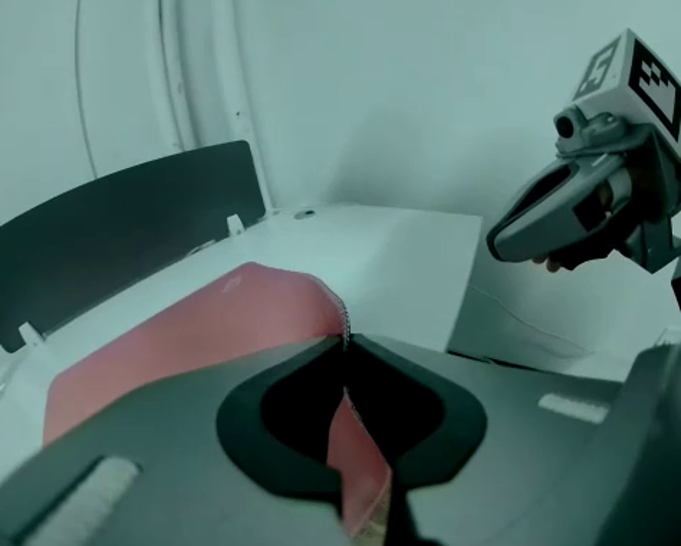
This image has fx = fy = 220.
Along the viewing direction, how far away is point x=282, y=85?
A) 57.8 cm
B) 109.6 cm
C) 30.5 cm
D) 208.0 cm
A
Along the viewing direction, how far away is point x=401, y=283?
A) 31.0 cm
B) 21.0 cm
A
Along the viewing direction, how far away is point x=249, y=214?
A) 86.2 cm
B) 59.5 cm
B
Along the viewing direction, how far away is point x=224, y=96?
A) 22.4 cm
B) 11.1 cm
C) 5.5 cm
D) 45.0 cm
D
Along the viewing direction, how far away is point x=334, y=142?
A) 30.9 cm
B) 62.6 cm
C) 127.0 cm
B
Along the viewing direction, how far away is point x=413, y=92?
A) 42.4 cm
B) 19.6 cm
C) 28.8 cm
A
